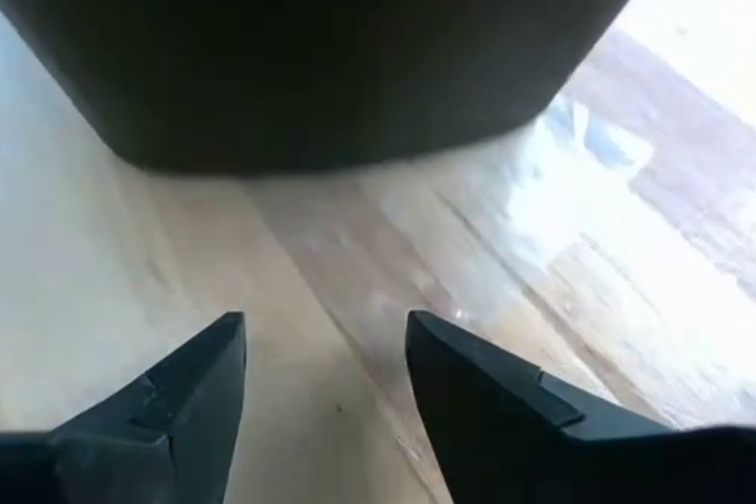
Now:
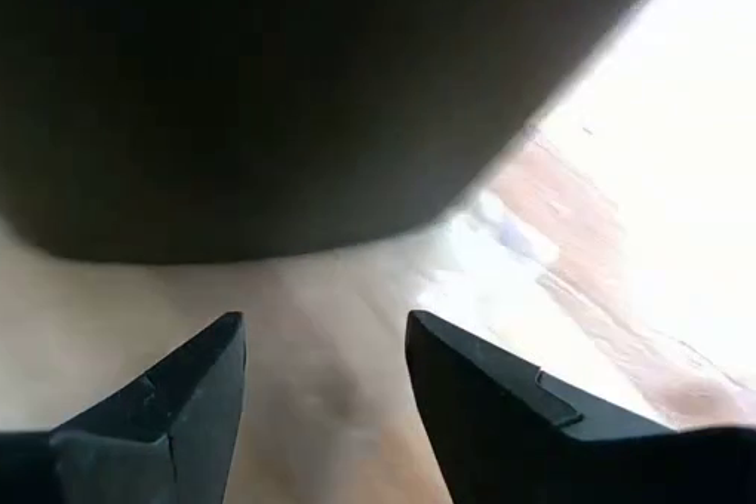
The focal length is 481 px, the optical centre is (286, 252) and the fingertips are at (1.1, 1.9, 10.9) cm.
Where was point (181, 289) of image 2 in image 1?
[271, 208]
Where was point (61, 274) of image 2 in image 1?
[161, 193]
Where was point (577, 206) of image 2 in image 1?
[672, 107]
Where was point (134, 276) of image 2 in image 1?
[226, 192]
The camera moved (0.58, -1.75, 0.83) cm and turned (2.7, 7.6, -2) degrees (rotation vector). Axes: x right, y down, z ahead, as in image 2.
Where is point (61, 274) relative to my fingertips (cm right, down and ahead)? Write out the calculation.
Same point in image 1: (161, 193)
Lens distortion: small
Without the rotation = (161, 193) rotated by (-2.7, -7.6, 2) degrees = (93, 208)
Shift in y = 208 - 274 = -66 px
Pixels from centre = 208 - 252 = -44 px
Depth = (focal length · move down - pixels from centre · move ahead) / shift = (481 · (-1.75) - (-44) · 0.83) / (-66) = (-841.75 - (-36.52)) / (-66) = -805.23 / (-66) = 12.2 cm
Right of the camera = (x - centre x) · depth / focal length = (61 - 286) · 12.2 / 481 = -5.7 cm
Down from the camera = (y - centre y) · depth / focal length = (274 - 252) · 12.2 / 481 = 0.6 cm
From the fingertips = (right, down, depth) - fingertips = (-5.7, 0.6, 12.2) - (1.1, 1.9, 10.9) = (-6.8, -1.3, 1.3) cm
Would the fingertips close on that exact spot? no
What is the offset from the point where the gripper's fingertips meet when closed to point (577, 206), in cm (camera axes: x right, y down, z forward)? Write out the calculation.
Same point in image 1: (672, 107)
Lens distortion: small
Without the rotation = (672, 107) rotated by (-2.7, -7.6, 2) degrees = (577, 154)
Shift in y = 154 - 206 = -52 px
Pixels from centre = 154 - 252 = -98 px
Depth = (focal length · move down - pixels from centre · move ahead) / shift = (481 · (-1.75) - (-98) · 0.83) / (-52) = (-841.75 - (-81.34)) / (-52) = -760.41 / (-52) = 14.6 cm
Right of the camera = (x - centre x) · depth / focal length = (577 - 286) · 14.6 / 481 = 8.8 cm
Down from the camera = (y - centre y) · depth / focal length = (206 - 252) · 14.6 / 481 = -1.4 cm
From the fingertips = (right, down, depth) - fingertips = (8.8, -1.4, 14.6) - (1.1, 1.9, 10.9) = (7.7, -3.3, 3.7) cm
Would the fingertips close on that exact spot? no
